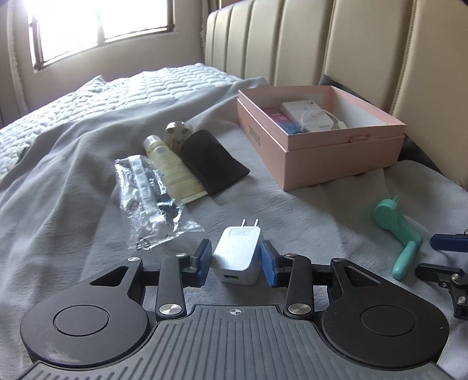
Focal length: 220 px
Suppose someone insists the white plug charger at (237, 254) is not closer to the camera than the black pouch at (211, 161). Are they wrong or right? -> wrong
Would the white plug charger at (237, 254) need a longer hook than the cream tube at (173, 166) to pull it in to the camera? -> no
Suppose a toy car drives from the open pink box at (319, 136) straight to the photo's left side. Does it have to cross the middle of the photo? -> yes
